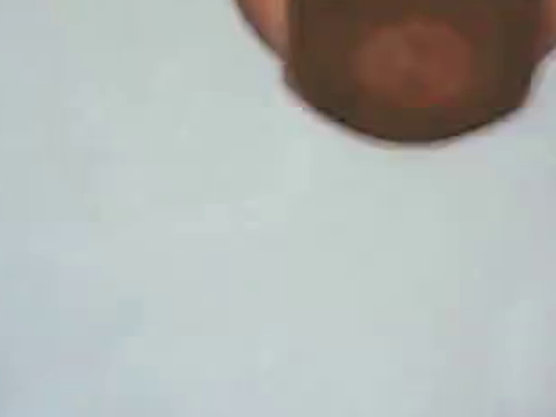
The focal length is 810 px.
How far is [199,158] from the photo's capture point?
25.2 centimetres

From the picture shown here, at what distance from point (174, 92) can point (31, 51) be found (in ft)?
0.154

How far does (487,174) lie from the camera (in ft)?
0.816

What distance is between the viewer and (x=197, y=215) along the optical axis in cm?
25.7

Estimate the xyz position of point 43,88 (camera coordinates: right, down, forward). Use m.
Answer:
(-0.074, -0.038, 0.248)

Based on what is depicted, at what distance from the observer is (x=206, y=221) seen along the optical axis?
10.11 inches

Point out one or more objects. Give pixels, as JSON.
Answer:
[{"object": "bolt", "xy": [410, 4]}]

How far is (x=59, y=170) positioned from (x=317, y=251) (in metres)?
0.086

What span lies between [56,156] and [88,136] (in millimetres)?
13

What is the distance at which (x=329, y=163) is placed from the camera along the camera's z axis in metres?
0.250

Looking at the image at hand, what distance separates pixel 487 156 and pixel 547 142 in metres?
0.017

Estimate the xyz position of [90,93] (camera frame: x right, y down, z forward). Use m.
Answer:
(-0.059, -0.036, 0.249)

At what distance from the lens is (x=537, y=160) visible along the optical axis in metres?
0.247

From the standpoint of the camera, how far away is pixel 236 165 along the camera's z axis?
0.827ft

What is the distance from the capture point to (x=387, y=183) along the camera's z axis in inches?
9.88
